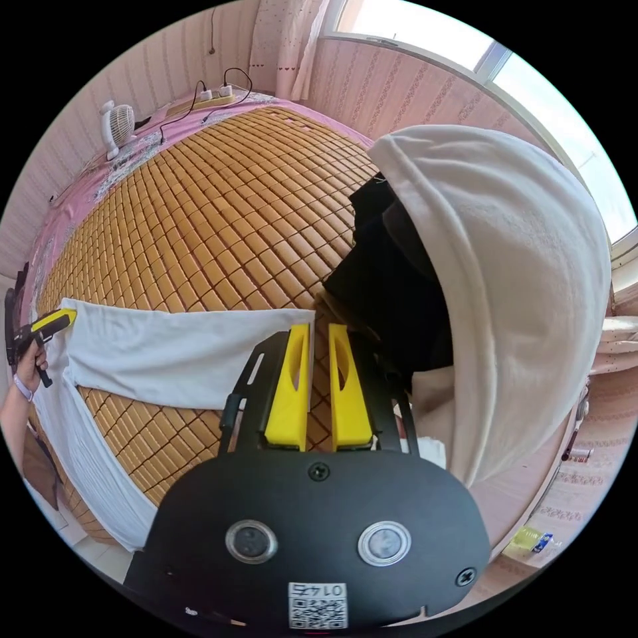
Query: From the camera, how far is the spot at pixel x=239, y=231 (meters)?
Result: 0.230 m.
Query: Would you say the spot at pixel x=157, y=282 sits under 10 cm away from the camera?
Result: No.
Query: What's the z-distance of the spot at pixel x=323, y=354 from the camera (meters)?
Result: 0.213 m.
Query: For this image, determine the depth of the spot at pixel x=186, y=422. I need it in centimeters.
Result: 18.5 cm.
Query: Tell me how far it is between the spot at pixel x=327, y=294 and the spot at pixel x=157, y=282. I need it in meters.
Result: 0.241 m.
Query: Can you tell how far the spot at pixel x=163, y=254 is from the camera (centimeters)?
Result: 21.2 cm.
